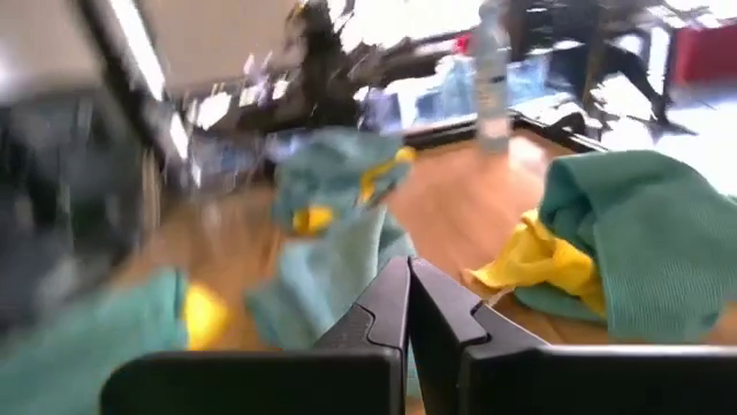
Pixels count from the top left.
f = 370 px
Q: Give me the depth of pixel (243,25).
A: About 0.891 m.
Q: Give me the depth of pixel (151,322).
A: About 0.327 m.
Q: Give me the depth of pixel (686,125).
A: About 2.886 m.
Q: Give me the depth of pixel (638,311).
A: About 0.258 m.
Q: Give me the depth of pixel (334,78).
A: About 0.579 m.
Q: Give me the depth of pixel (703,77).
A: About 3.435 m.
